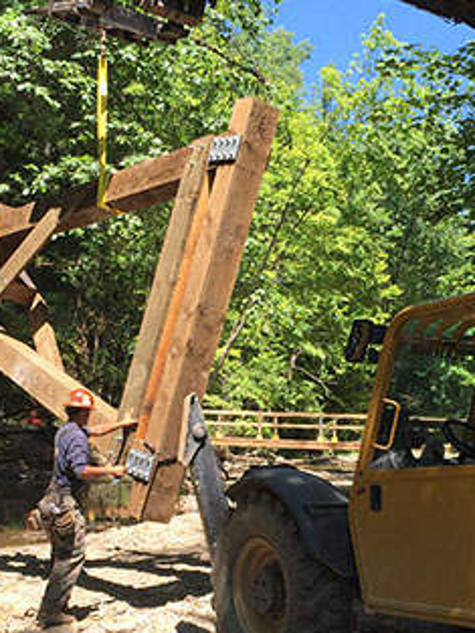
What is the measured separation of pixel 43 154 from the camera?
60.0 ft

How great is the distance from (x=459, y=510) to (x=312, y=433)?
22006 mm

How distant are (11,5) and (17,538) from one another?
31.2 feet

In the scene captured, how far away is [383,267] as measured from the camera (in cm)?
3115

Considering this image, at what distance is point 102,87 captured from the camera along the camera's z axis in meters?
7.37

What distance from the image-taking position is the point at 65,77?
54.6 ft

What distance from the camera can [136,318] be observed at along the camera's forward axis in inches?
860

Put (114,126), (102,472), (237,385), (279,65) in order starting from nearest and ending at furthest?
(102,472) < (114,126) < (237,385) < (279,65)

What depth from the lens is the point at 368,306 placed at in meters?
31.4

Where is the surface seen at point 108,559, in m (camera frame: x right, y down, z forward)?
(-1.48, 2.78, 10.33)

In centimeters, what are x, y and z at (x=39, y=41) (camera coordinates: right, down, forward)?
(-330, -456, 1583)

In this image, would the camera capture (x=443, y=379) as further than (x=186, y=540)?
No

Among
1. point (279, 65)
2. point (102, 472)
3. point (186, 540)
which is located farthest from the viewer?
point (279, 65)

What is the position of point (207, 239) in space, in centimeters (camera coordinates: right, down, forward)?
(-22, -57, 692)

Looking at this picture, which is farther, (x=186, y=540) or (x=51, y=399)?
(x=186, y=540)

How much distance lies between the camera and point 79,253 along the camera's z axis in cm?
2036

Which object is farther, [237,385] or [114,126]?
[237,385]

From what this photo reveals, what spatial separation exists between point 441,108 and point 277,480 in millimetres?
8335

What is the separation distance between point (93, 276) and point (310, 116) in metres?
11.3

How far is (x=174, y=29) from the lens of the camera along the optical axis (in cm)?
757

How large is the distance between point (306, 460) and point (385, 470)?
62.1 ft

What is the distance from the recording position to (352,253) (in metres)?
29.2

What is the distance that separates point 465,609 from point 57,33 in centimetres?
1487
